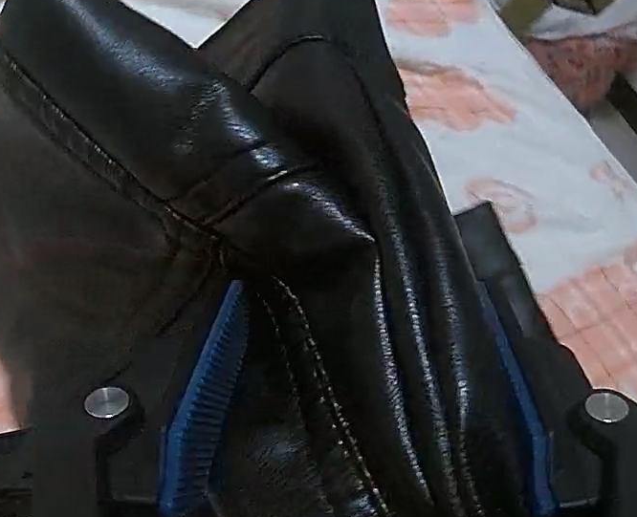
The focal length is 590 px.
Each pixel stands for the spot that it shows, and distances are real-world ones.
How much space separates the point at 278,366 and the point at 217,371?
0.01 meters

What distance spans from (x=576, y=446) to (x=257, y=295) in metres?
0.06

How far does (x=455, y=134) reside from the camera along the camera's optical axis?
482mm

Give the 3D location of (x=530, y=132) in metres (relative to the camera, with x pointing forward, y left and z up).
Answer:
(0.525, -0.200, 0.116)

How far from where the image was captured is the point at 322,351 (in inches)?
3.78

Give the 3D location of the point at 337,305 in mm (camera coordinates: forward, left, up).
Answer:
(96, -3, -8)

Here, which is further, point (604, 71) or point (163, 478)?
point (604, 71)

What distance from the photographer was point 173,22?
44.2 centimetres

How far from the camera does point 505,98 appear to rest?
546 millimetres

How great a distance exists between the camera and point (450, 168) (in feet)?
1.49

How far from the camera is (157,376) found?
3.31 inches

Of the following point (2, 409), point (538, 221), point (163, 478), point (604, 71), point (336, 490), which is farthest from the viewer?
point (604, 71)

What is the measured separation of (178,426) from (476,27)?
64.6 cm

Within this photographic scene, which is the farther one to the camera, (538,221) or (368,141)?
(538,221)

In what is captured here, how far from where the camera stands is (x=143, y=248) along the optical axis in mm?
113

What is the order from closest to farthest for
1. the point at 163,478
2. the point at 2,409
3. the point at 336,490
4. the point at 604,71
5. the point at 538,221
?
the point at 163,478
the point at 336,490
the point at 2,409
the point at 538,221
the point at 604,71

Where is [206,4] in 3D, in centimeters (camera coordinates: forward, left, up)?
(47.2, 10.0, 21.6)

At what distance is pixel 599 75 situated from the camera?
4.711 feet

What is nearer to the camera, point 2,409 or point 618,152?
point 2,409

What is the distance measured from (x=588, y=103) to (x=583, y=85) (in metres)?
0.11

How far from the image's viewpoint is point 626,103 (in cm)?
168.2

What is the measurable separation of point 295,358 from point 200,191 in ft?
0.11

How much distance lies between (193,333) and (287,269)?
0.064 feet
